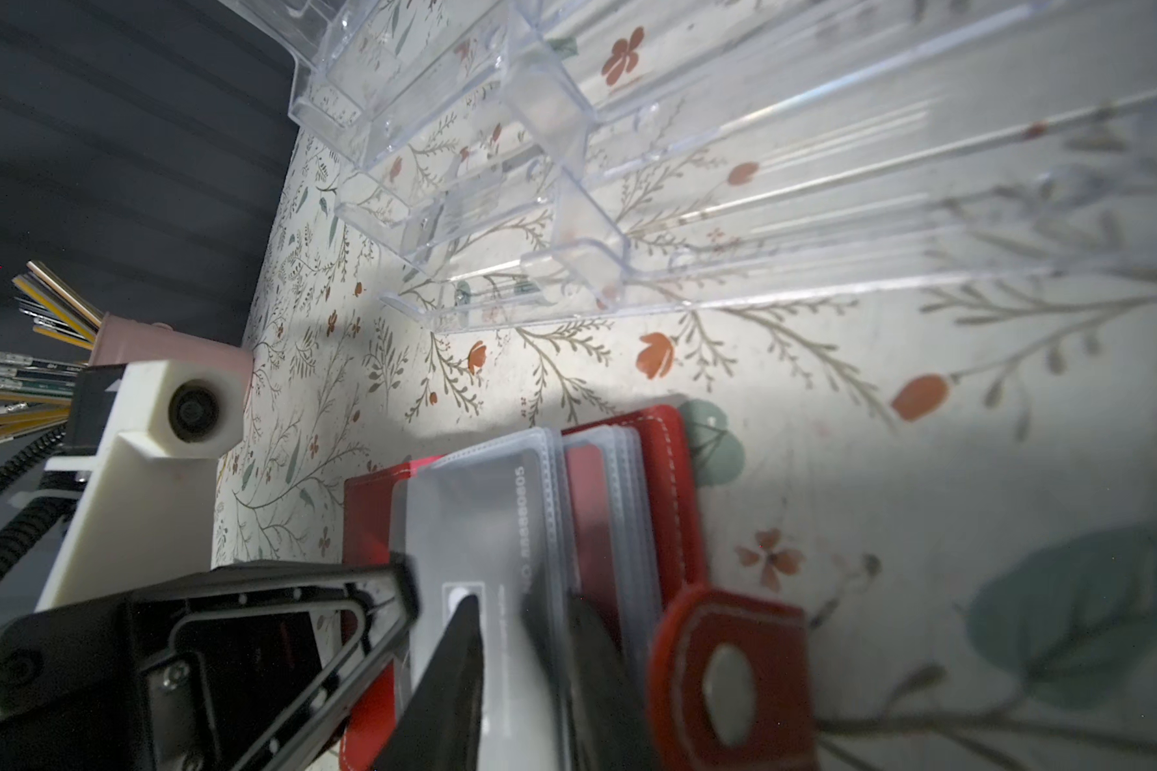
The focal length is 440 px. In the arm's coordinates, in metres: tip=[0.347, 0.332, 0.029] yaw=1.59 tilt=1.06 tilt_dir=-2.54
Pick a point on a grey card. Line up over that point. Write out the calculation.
Grey card: at (478, 501)
Where the gripper would land: (534, 624)
Gap right in the picture: about -0.014 m
Gap up in the picture: about 0.024 m
Picture right, in the arm's axes = (cos(yaw), sin(yaw)) = (cos(1.59), sin(1.59)) = (-0.019, 1.000)
Picture up, in the arm's axes = (-sin(yaw), cos(yaw)) = (-1.000, -0.019)
Move = gap right * picture right + gap up * picture up = -0.014 * (-0.019, 1.000) + 0.024 * (-1.000, -0.019) = (-0.024, -0.014) m
Goal = tip + move = (0.347, 0.332) + (-0.024, -0.014) = (0.323, 0.318) m
Distance to move = sqrt((-0.024)^2 + (-0.014)^2) = 0.028 m
Lined up already (within 0.02 m)? 0.028 >= 0.02, so no
